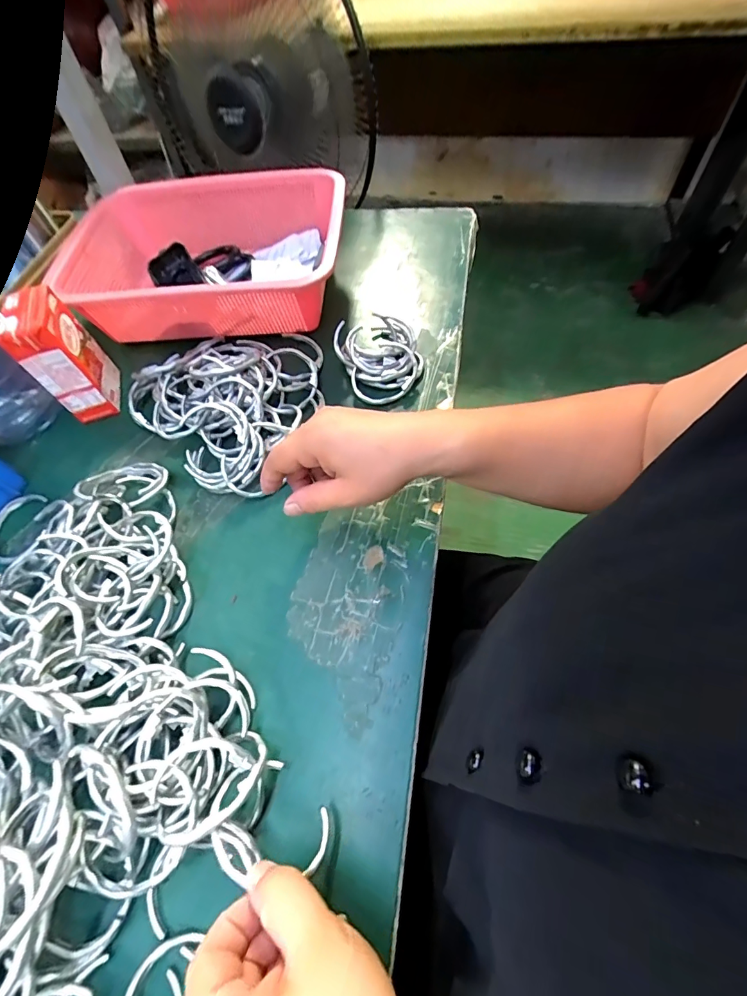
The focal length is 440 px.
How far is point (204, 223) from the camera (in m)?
0.45
